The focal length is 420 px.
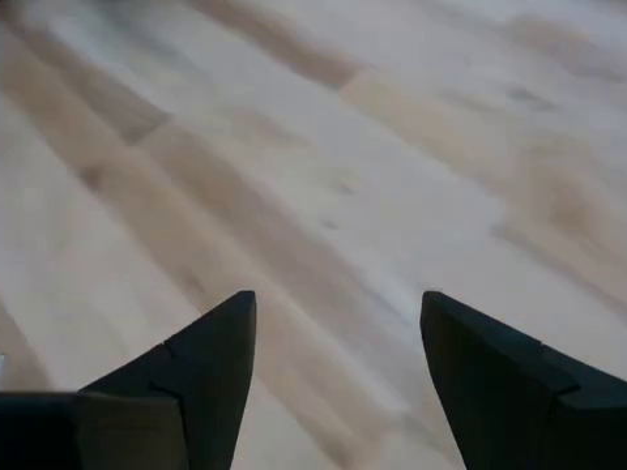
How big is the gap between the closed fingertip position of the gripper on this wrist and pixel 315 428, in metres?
0.132

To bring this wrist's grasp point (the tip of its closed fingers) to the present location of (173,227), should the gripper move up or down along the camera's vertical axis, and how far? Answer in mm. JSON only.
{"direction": "up", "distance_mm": 23}

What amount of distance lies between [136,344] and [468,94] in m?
0.276

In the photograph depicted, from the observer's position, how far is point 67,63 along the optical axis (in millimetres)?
373

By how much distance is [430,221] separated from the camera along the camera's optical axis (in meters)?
0.261

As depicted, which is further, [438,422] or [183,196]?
[183,196]

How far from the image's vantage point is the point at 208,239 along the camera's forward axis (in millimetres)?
273

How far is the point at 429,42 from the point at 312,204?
16.9 centimetres

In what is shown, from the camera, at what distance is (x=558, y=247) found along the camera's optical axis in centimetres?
24.4

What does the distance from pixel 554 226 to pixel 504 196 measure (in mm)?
33

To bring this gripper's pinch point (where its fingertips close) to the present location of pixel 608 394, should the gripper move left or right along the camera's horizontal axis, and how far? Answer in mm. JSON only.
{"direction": "right", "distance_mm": 33}

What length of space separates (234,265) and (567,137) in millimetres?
230

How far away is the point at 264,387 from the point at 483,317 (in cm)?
16.2

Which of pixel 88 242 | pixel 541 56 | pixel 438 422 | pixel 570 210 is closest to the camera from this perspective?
pixel 438 422

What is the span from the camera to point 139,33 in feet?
1.248

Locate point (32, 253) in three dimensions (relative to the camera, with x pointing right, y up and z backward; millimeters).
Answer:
(-191, -13, -283)

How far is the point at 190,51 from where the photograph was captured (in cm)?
36.1

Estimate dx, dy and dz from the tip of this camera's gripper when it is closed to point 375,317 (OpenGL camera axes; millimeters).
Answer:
(26, -28, -128)

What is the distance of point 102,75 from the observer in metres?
0.359

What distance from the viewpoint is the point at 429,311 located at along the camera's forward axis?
0.104 m

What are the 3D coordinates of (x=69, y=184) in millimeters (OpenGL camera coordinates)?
(-179, 37, -307)

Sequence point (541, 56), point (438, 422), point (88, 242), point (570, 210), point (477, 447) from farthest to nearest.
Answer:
point (541, 56)
point (88, 242)
point (570, 210)
point (438, 422)
point (477, 447)

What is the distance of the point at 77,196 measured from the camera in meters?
0.301

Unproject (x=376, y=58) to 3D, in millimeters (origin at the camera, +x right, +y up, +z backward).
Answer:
(49, 138, -332)

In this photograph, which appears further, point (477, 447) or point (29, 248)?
point (29, 248)

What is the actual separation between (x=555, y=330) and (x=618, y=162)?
4.77 inches

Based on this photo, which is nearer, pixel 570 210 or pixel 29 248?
pixel 570 210
